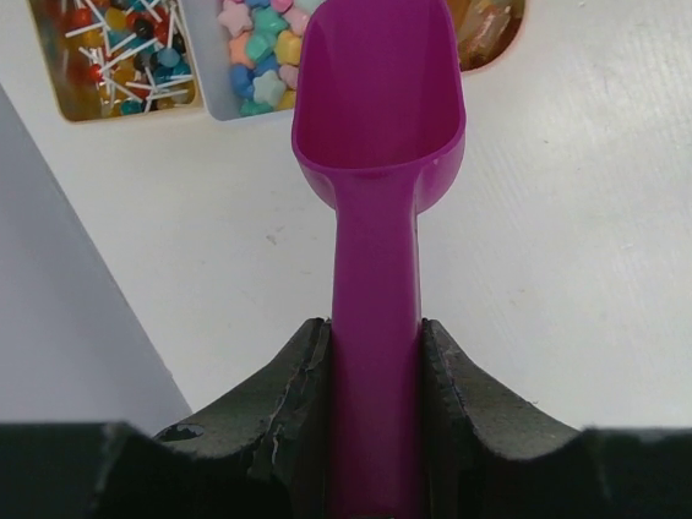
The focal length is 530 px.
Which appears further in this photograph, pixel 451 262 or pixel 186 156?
pixel 186 156

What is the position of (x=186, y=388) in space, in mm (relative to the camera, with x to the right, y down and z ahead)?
(-146, 119, 500)

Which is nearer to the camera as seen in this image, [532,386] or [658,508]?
[658,508]

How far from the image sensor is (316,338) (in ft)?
0.404

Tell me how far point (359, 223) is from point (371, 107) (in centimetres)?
5.4

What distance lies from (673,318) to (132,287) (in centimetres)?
43.5

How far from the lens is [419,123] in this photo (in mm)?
171

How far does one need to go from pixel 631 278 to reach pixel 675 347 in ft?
0.197

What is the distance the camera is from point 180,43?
384 mm

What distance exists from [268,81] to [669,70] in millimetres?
254

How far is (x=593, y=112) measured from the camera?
0.330m

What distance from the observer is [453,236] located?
1.251 feet

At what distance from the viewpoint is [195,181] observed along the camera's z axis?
43.2cm

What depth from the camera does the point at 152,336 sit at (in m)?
0.493

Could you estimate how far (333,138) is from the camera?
0.173 m

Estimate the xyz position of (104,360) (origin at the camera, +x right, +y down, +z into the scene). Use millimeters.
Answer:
(-220, 93, 502)

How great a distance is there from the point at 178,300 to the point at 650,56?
402 mm

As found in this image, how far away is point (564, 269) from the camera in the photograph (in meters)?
0.364

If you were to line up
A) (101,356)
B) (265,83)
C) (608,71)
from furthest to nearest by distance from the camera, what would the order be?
(101,356), (265,83), (608,71)

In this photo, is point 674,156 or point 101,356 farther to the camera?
point 101,356

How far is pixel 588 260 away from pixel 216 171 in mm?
285

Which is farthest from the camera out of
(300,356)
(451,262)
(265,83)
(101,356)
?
(101,356)

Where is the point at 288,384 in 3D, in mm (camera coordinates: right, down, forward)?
(-10, 22, 94)
